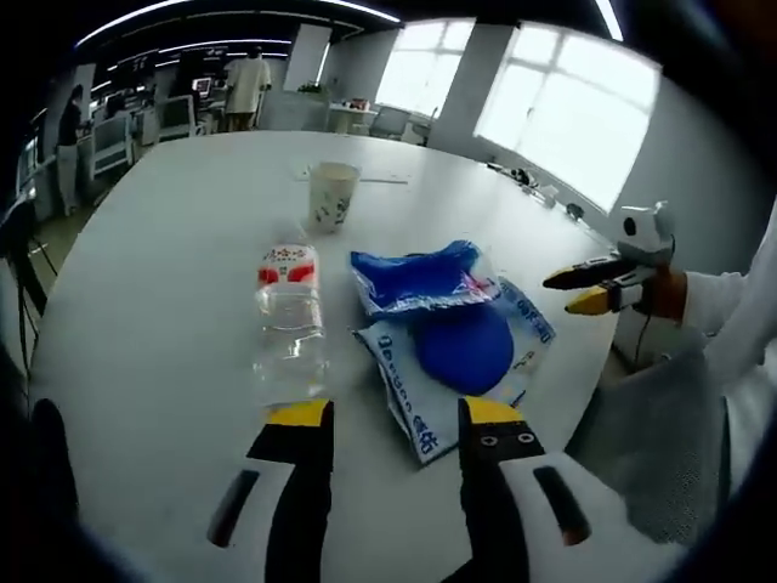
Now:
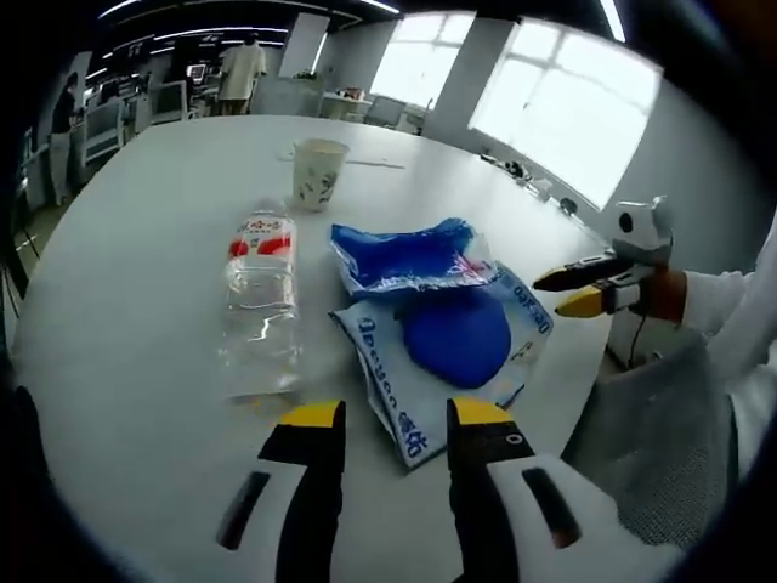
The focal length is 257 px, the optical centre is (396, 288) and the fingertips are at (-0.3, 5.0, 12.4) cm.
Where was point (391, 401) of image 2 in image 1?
[407, 406]
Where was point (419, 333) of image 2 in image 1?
[431, 347]
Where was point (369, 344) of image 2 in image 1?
[388, 358]
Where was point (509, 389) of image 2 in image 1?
[511, 395]
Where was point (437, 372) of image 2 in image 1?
[446, 381]
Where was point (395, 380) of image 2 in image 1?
[410, 388]
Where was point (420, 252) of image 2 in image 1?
[430, 273]
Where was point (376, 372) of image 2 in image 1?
[394, 381]
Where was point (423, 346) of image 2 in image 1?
[434, 359]
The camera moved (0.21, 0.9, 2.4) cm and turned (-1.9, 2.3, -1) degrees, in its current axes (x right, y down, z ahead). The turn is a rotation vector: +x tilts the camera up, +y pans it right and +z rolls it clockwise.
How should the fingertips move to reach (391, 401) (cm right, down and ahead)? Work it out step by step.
Same point in image 1: (407, 406)
Lens distortion: small
Without the rotation = (407, 406) rotated by (1.9, -2.3, 1) degrees = (395, 396)
Parallax in y = 396 - 401 = -5 px, too small to triangulate
Estimated depth ≈ 13.8 cm
Right of the camera ≈ -0.3 cm
Down from the camera ≈ 6.5 cm
Offset = (right, down, depth) - fingertips = (-0.3, 6.5, 13.8) - (-0.3, 5.0, 12.4) = (0.0, 1.5, 1.4) cm
If I closed now, would that point be between the fingertips? maybe
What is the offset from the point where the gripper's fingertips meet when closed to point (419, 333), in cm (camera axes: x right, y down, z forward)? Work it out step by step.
Same point in image 1: (431, 347)
Lens distortion: small
Without the rotation = (431, 347) rotated by (1.9, -2.3, 1) degrees = (419, 338)
Parallax in y = 338 - 333 = 5 px, too small to triangulate
Estimated depth ≈ 17.7 cm
Right of the camera = (x - centre x) × depth / focal length = (419 - 396) × 17.7 / 257 = 1.6 cm
Down from the camera = (y - centre y) × depth / focal length = (333 - 288) × 17.7 / 257 = 3.1 cm
Offset = (right, down, depth) - fingertips = (1.6, 3.1, 17.7) - (-0.3, 5.0, 12.4) = (1.9, -1.9, 5.3) cm
If I closed now, would that point be between the fingertips? no
